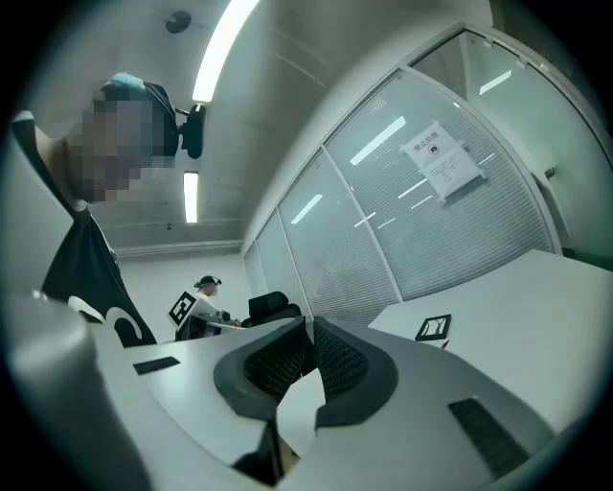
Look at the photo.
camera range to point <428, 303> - 2 feet
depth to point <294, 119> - 5 feet
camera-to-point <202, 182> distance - 8 feet
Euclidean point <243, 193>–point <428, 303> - 12 feet
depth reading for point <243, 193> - 10 feet
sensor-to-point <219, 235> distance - 11 feet
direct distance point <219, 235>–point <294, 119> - 10 feet
